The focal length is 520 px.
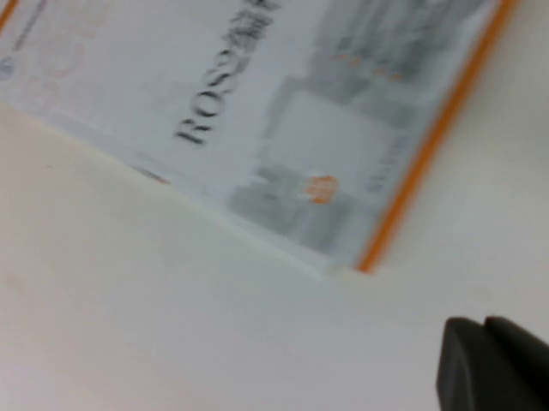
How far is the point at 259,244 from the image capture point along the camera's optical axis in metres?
0.280

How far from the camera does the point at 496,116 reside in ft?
0.884

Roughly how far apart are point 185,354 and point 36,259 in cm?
10.3

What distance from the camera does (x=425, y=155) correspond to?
0.817 ft

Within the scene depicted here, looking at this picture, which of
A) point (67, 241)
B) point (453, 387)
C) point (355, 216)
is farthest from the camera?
point (67, 241)

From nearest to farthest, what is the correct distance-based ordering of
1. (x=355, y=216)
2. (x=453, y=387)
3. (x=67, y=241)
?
1. (x=453, y=387)
2. (x=355, y=216)
3. (x=67, y=241)

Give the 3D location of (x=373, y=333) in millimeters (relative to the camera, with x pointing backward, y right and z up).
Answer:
(-264, 51, -59)

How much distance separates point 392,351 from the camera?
0.858ft

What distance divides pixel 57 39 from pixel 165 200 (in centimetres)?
10.9

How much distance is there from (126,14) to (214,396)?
210mm

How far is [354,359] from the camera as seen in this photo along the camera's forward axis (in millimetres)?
264

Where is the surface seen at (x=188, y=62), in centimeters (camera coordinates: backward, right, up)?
(-27.4, -4.4, 8.2)

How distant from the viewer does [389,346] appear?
0.860 feet

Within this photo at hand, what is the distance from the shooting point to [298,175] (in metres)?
0.257

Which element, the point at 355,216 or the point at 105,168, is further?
the point at 105,168

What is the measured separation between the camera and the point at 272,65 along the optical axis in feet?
0.871

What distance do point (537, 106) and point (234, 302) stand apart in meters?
0.186

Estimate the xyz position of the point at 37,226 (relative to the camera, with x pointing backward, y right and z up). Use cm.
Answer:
(-30.2, -13.5, -0.5)

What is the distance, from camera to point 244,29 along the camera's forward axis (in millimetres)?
270

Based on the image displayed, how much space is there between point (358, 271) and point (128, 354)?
0.435ft

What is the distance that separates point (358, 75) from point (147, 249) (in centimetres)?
14.6

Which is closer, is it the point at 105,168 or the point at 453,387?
the point at 453,387
